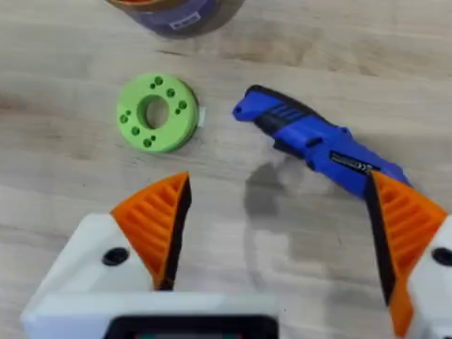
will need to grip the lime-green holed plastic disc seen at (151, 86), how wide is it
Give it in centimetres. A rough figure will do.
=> 9 centimetres.
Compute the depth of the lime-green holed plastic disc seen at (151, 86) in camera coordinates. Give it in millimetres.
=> 381 millimetres.
